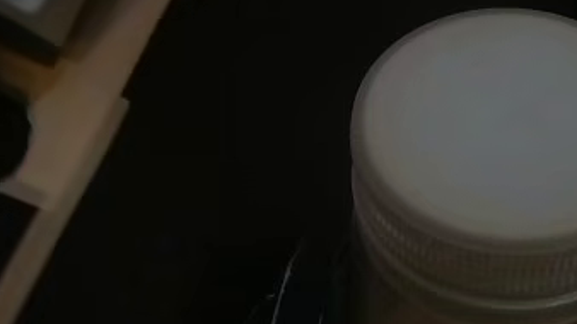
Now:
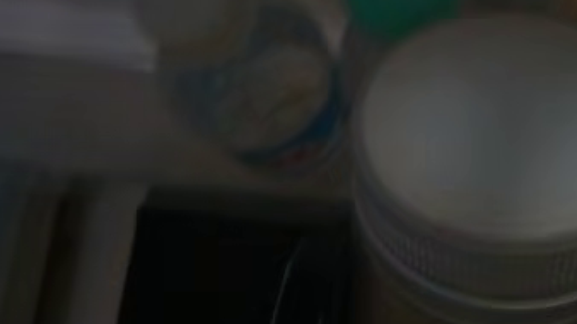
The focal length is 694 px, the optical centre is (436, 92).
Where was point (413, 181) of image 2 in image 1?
moved
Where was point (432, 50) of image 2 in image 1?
moved
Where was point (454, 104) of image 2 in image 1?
moved
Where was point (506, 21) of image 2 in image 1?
moved
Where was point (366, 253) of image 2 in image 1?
on the gripper
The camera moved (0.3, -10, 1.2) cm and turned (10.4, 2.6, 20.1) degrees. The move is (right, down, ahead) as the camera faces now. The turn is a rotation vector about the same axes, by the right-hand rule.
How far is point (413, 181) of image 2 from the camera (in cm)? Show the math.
In image 1: it moved, so can't triangulate
Estimated depth ~ 6.7 cm
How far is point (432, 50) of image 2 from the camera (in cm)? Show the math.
In image 1: it moved, so can't triangulate
Estimated depth ~ 8.1 cm
